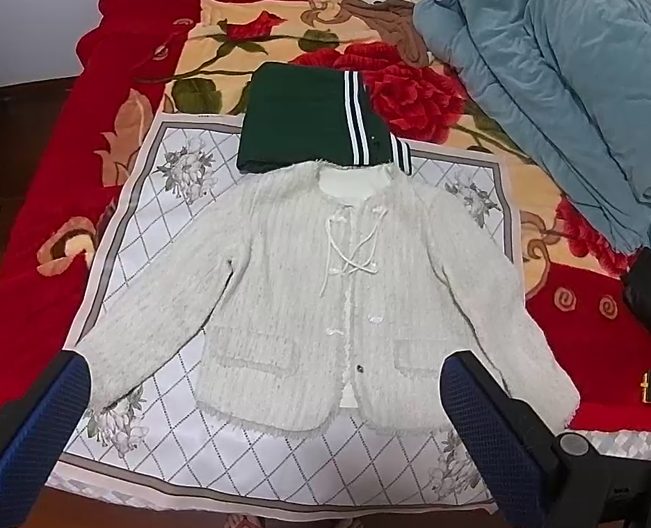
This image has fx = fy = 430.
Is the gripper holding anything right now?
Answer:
No, its fingers are open with nothing gripped between them.
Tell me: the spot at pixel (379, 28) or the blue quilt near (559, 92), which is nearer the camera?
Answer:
The blue quilt near (559, 92) is closer to the camera.
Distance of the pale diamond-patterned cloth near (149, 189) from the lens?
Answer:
Approximately 0.816 m.
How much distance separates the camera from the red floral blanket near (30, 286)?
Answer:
Close to 0.683 m.
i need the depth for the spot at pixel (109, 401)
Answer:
Approximately 0.603 m.
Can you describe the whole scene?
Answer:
A white, textured long-sleeved jacket is spread out on a pale diamond-patterned cloth, with a folded dark green item with white stripes just beyond its collar. Under them is a red and yellow blanket with large flowers, and a light blue quilt is bunched up at the upper right. Two dark gripper fingers reach in from the bottom of the view.
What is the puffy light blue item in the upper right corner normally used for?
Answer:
Keeping warm in bed.
